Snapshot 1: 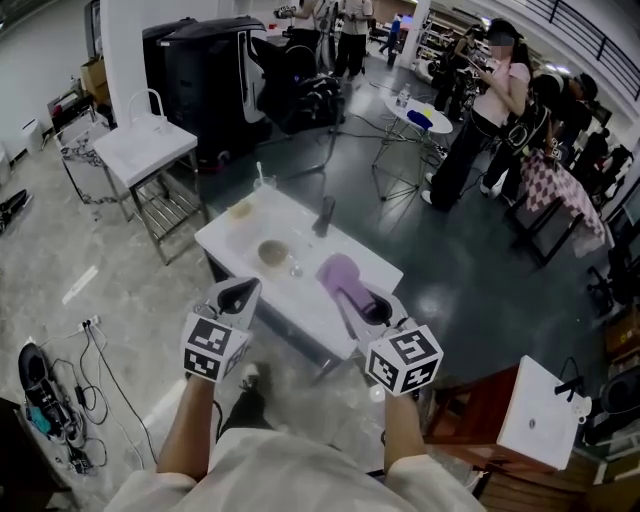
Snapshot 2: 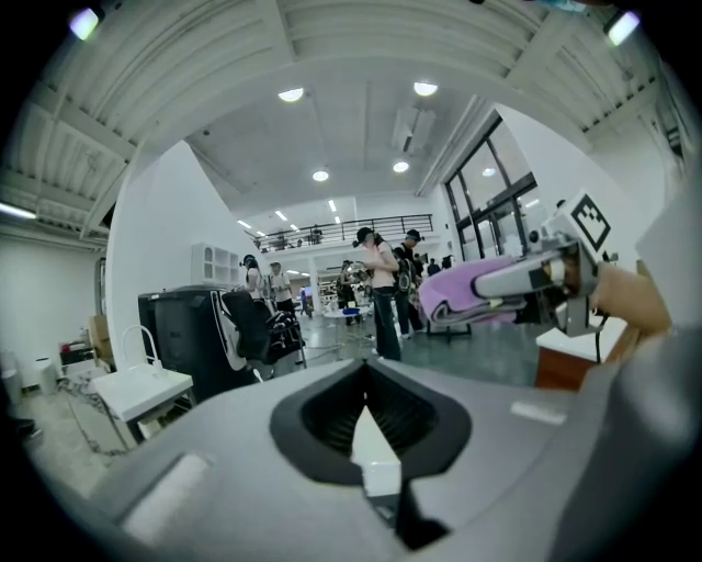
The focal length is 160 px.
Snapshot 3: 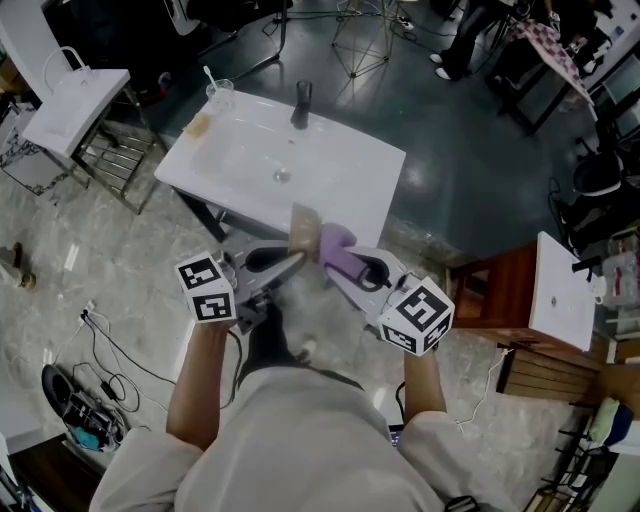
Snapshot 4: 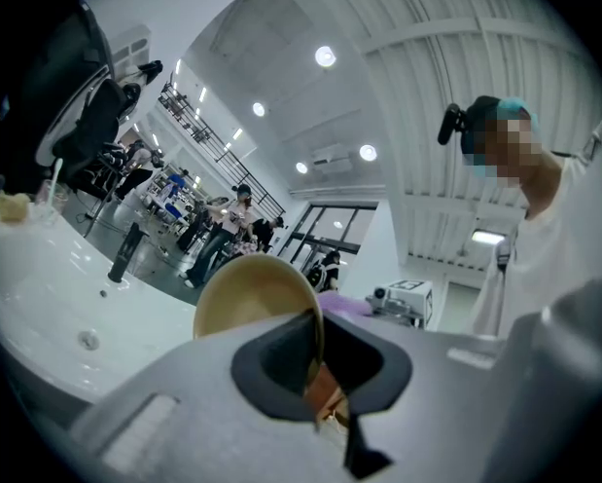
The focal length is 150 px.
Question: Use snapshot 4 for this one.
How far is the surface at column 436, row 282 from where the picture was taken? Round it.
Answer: approx. 2.4 m

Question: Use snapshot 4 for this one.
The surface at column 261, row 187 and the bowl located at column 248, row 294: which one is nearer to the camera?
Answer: the bowl located at column 248, row 294

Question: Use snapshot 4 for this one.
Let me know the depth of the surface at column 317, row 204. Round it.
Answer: approx. 6.7 m

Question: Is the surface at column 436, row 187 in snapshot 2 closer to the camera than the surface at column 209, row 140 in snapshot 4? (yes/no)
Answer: no

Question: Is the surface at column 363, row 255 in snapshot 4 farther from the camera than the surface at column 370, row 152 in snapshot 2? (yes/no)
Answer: no

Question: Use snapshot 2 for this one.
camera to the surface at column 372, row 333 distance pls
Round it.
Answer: approx. 3.0 m

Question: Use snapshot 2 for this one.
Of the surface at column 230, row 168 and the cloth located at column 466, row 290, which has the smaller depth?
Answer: the cloth located at column 466, row 290

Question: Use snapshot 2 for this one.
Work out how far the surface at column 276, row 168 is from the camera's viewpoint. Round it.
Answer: approx. 5.0 m

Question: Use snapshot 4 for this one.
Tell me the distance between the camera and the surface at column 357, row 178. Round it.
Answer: approx. 5.2 m

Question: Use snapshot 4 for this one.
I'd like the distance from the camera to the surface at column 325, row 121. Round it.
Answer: approx. 4.1 m

